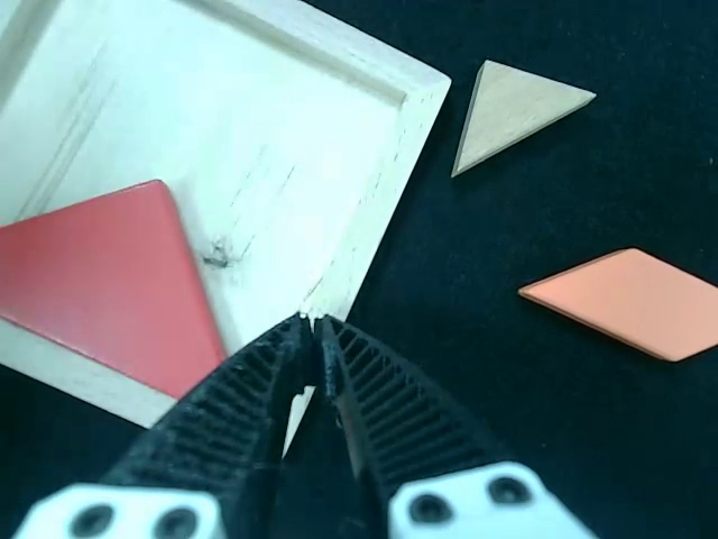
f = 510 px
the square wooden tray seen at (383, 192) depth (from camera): 15.2 cm
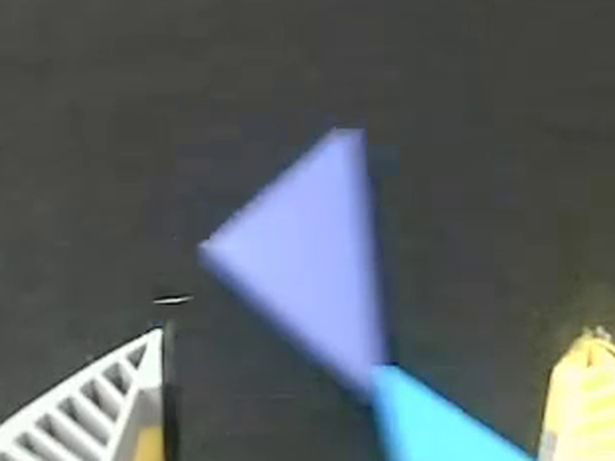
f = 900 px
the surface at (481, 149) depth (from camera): 22.2 cm
